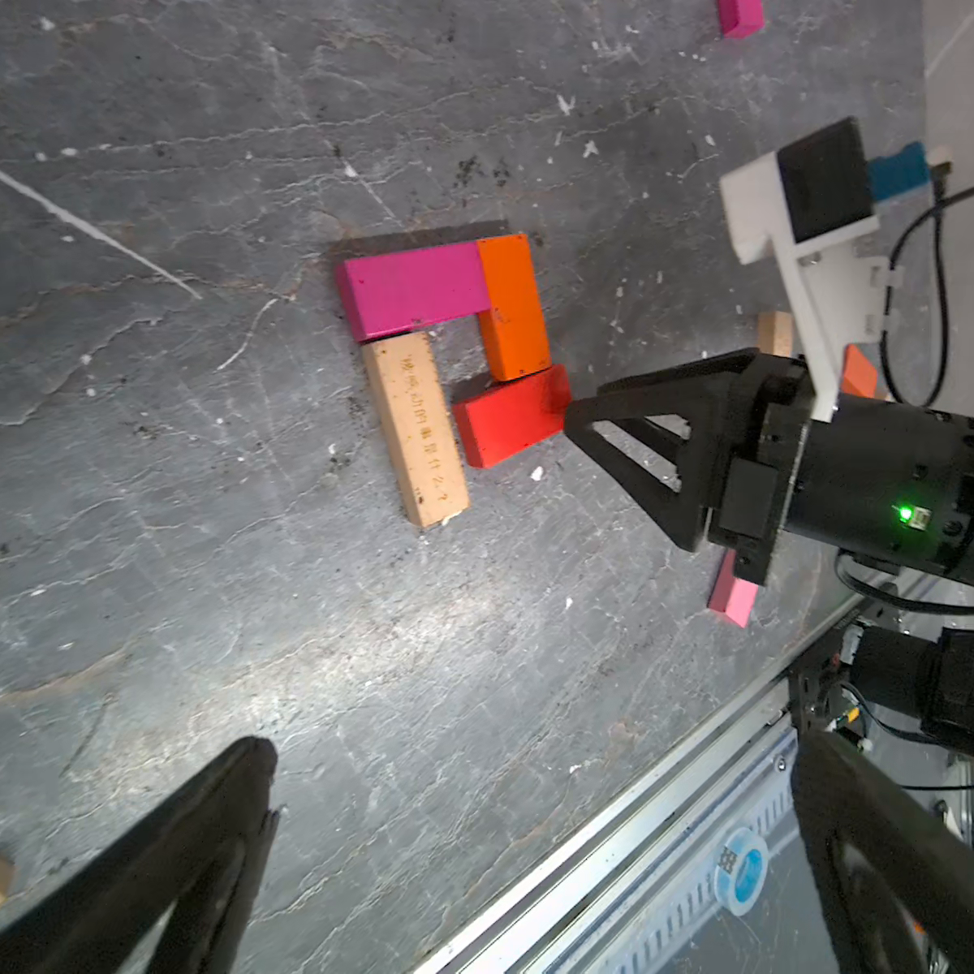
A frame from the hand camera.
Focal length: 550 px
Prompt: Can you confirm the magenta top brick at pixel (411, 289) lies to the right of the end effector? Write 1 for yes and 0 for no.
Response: 0

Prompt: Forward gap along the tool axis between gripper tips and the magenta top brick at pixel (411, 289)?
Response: Roughly 0.168 metres.

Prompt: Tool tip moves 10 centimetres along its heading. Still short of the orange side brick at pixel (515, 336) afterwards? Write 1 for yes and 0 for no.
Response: 1

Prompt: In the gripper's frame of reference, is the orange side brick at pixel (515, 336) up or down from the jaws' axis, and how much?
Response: 0.024 metres up.

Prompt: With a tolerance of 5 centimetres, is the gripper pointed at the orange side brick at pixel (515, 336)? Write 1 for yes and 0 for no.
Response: 1

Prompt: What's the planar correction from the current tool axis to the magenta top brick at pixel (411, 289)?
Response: 0.051 metres left; 0.048 metres up.

